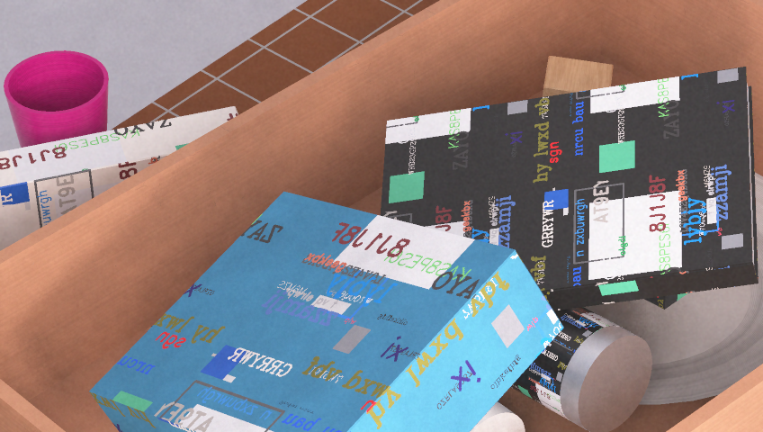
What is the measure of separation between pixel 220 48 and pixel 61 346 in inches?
52.46

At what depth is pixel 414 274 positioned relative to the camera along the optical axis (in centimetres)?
167.4

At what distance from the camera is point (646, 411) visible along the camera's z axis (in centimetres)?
189.9

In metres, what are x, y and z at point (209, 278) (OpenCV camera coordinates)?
(-0.100, 0.036, 1.779)

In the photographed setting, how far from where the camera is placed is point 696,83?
1.898m

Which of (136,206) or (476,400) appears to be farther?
(136,206)

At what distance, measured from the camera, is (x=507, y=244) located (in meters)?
1.856

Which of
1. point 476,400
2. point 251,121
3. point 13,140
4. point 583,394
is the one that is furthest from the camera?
point 13,140

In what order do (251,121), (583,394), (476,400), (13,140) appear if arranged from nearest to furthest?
(476,400) < (583,394) < (251,121) < (13,140)

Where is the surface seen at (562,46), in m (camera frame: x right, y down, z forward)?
(0.127, -0.119, 2.146)

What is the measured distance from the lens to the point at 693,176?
1850mm

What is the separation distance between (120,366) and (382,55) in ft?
1.159

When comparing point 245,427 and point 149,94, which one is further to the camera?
point 149,94

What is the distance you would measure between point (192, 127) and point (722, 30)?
1.197 feet

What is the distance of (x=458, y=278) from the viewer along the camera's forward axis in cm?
165.0

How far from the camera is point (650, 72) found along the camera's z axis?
2148mm

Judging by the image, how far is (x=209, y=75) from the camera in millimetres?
2184

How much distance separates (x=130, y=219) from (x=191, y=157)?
55 millimetres

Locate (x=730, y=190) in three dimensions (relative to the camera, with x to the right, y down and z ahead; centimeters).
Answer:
(20.9, -1.5, 183.5)

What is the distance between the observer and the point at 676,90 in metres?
1.899

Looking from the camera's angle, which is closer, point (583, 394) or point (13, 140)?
point (583, 394)

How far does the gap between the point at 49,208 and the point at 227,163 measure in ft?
0.413

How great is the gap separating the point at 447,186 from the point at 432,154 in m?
0.031
